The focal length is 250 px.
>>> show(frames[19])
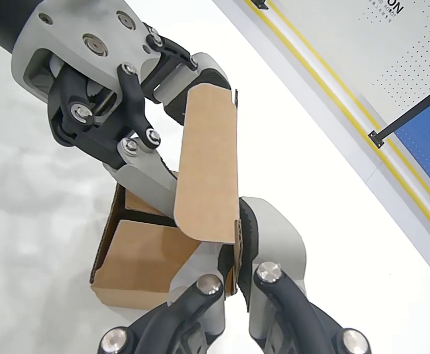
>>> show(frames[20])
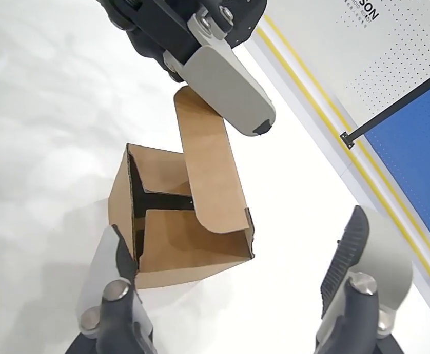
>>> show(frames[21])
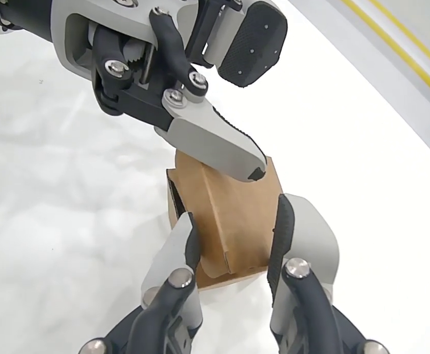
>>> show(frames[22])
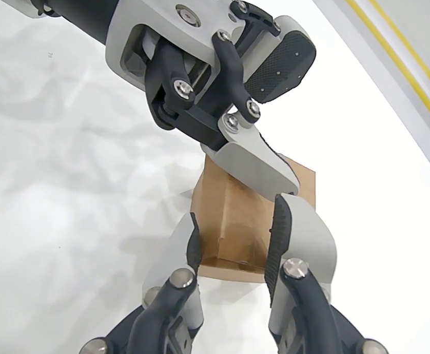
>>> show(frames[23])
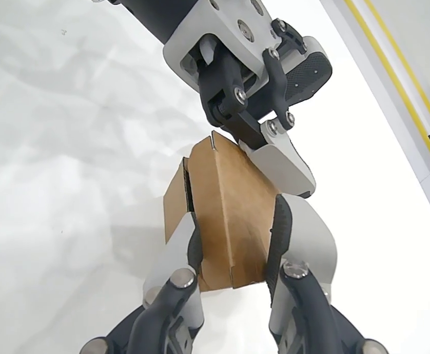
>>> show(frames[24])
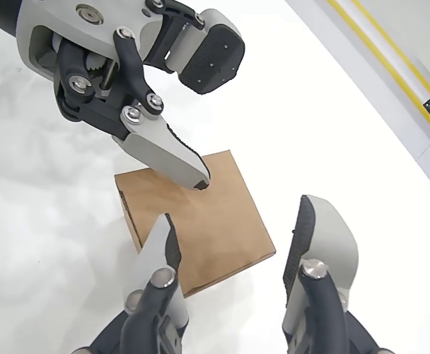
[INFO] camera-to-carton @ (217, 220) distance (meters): 0.16
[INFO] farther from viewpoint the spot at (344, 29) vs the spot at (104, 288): spot at (344, 29)
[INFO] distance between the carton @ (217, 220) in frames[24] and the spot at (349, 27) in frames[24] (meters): 2.18
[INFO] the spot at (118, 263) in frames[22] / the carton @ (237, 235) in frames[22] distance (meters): 0.13
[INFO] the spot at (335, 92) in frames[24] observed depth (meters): 0.38
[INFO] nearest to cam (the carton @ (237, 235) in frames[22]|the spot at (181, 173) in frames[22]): carton @ (237, 235) in frames[22]
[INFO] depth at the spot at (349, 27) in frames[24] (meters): 1.75
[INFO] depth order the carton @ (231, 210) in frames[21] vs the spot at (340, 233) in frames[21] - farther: spot at (340, 233) in frames[21]
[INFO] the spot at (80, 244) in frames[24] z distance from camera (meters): 0.22
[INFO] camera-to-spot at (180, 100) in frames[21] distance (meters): 0.11
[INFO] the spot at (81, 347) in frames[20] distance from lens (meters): 0.08
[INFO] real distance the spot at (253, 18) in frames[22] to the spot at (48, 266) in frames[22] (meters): 0.23
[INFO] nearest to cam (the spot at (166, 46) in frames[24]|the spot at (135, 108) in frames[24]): spot at (135, 108) in frames[24]
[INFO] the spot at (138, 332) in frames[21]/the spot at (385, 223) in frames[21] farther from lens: spot at (385, 223) in frames[21]
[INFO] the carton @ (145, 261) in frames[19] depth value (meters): 0.13
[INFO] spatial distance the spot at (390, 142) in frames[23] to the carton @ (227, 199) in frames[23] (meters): 0.40
